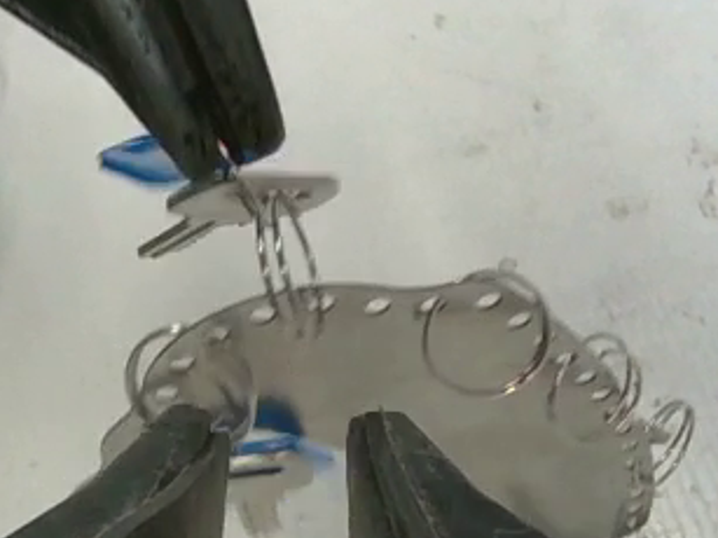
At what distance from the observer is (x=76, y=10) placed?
152 mm

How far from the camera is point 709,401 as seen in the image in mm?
340

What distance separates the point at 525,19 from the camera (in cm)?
45.6

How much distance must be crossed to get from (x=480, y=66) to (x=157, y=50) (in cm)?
33.3

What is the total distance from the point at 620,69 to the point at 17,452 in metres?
0.291

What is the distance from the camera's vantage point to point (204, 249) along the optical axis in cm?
42.9

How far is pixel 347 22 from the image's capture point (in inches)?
19.01

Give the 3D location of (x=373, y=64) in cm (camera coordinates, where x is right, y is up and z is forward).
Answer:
(0.5, 9.2, 46.3)

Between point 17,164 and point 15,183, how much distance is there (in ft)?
0.040

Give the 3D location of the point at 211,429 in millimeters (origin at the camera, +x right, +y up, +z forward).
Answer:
(-21, -22, 139)

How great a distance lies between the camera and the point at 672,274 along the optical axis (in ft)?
1.212

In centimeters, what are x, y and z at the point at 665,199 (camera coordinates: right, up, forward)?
(11.4, 2.5, 38.8)

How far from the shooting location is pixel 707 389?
34.3 cm

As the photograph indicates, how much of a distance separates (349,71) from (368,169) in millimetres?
59

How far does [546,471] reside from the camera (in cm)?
19.8

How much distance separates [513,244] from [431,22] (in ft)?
0.430

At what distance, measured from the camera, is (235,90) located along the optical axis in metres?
0.129

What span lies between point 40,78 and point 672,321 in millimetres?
338
